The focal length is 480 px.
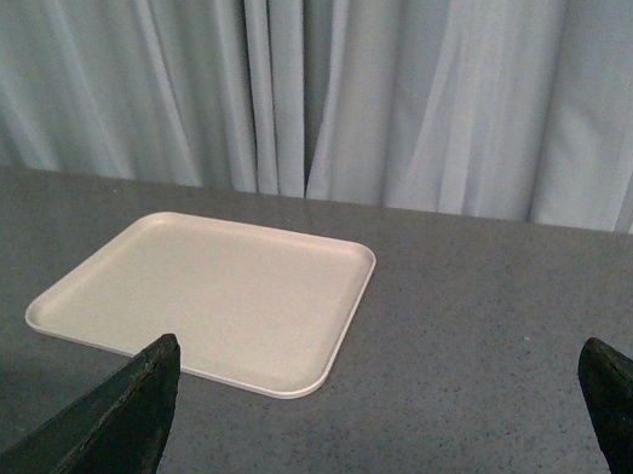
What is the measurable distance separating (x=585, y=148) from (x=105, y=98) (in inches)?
24.56

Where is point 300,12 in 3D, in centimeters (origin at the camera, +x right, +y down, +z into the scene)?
(-1.7, -25.1, 54.1)

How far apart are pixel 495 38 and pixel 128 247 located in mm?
475

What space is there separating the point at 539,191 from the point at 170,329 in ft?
1.47

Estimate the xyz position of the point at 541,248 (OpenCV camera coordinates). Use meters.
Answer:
(0.263, 0.013, 0.550)

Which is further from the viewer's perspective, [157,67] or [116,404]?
[157,67]

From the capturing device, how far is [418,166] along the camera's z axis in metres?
0.59

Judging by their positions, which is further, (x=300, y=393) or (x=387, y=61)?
(x=387, y=61)

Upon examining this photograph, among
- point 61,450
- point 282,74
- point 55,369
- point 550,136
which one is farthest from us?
point 282,74

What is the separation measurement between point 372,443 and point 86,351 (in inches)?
10.58

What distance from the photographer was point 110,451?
0.07 m

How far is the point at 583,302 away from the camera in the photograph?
0.47m

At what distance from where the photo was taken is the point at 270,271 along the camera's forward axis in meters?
0.54

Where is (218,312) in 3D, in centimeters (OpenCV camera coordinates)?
(-9.6, 7.5, 47.9)

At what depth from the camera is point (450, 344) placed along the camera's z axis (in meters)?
0.43

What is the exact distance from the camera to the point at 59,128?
2.516 feet

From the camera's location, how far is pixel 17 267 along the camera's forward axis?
1.825 ft

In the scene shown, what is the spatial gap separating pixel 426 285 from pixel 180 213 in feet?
1.14

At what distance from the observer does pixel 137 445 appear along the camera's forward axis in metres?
0.08

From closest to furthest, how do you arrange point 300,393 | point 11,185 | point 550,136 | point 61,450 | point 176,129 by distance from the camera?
1. point 61,450
2. point 300,393
3. point 550,136
4. point 176,129
5. point 11,185

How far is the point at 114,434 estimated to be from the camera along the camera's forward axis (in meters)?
0.08

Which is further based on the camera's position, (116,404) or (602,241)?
(602,241)

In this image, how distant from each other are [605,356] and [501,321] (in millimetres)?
386
